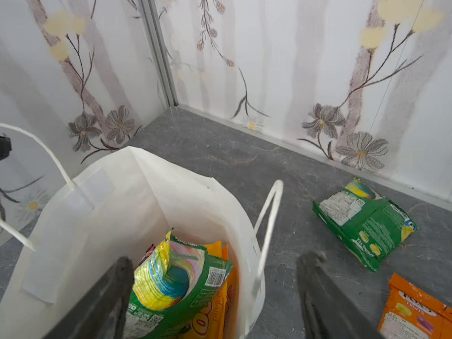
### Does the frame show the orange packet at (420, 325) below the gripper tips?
Yes.

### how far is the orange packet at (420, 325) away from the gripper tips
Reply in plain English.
About 40.8 centimetres from the orange packet at (420, 325).

